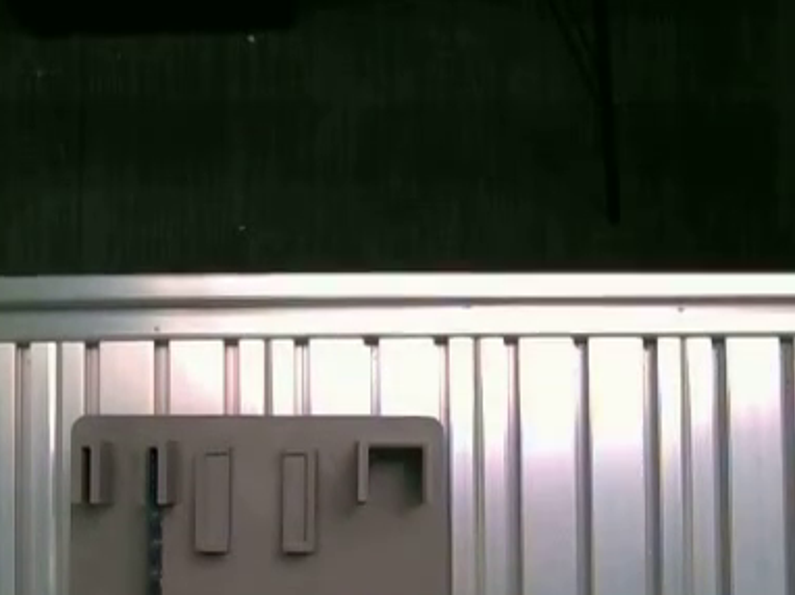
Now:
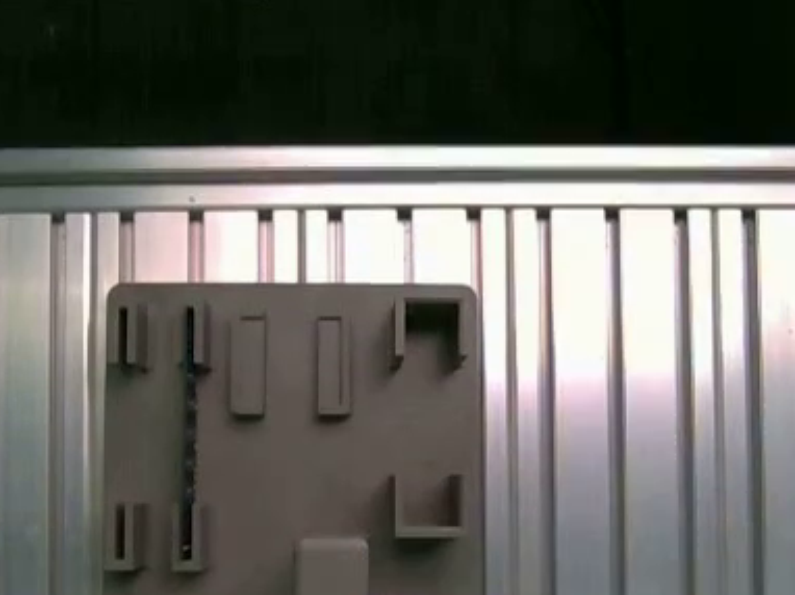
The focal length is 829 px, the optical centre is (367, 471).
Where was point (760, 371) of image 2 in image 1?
[729, 492]
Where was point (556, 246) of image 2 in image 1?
[524, 373]
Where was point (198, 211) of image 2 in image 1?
[164, 339]
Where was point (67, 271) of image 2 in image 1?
[32, 400]
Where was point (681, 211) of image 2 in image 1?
[650, 338]
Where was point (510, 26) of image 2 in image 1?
[498, 71]
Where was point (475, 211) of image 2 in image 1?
[443, 339]
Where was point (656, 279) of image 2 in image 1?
[625, 408]
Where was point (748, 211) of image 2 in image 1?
[717, 338]
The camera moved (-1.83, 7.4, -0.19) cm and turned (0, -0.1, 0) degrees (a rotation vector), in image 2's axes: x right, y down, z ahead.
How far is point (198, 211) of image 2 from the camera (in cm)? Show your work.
Same point in image 1: (164, 339)
Lens distortion: small
With the camera's turn undone = (164, 339) rotated by (0, 0.1, 0) degrees = (166, 339)
Shift in y = 339 - 211 = 128 px
Pixels from centre = 339 - 471 = -132 px
Depth = (focal length * move down - pixels from centre * move ahead) / shift = (829 * 7.4 - (-132) * (-0.19)) / 128 = (6134.6 - 25.08) / 128 = 6109.52 / 128 = 47.7 cm
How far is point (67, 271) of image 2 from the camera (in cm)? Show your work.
Same point in image 1: (32, 400)
Lens distortion: small
With the camera's turn undone = (32, 400) rotated by (0, 0.1, 0) degrees = (34, 400)
Shift in y = 400 - 271 = 129 px
Pixels from centre = 400 - 471 = -71 px
Depth = (focal length * move down - pixels from centre * move ahead) / shift = (829 * 7.4 - (-71) * (-0.19)) / 129 = (6134.6 - 13.49) / 129 = 6121.11 / 129 = 47.5 cm
